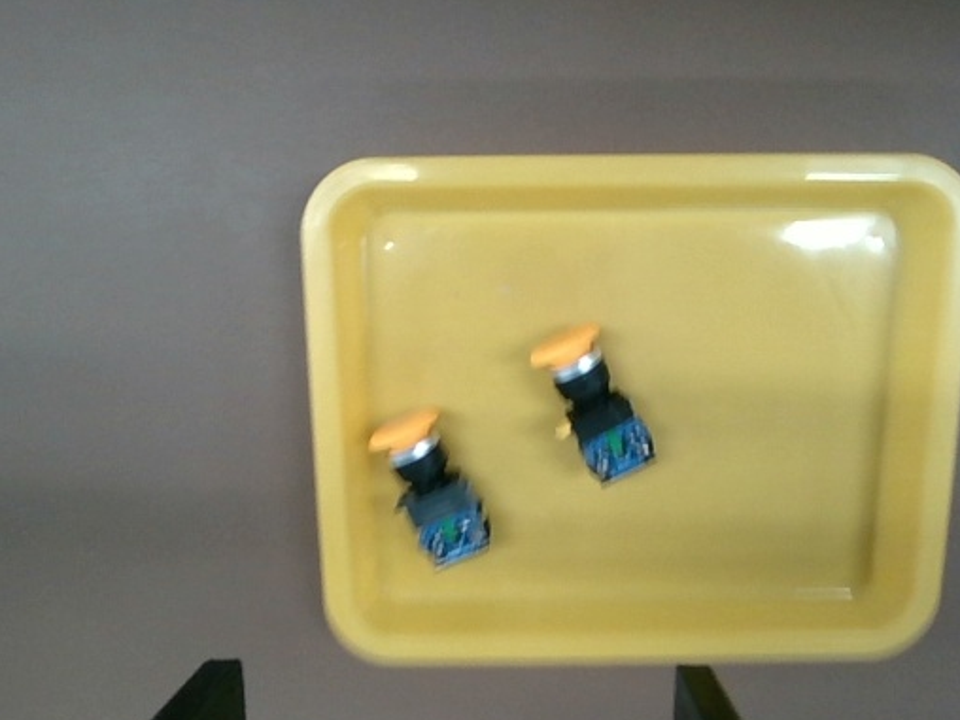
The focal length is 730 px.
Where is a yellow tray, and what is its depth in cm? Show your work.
Pixel: (781, 299)
Opposite edges: (312, 411), (958, 406)
Size in pixels = √((958 - 312)² + (411 - 406)²) = 646 px
True size ≈ 33.7 cm
Depth = focal length × true size / size in pixels = 730 × 33.7 / 646 = 38.1 cm
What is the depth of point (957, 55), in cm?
36.9
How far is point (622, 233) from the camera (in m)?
0.386
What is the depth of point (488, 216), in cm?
38.5
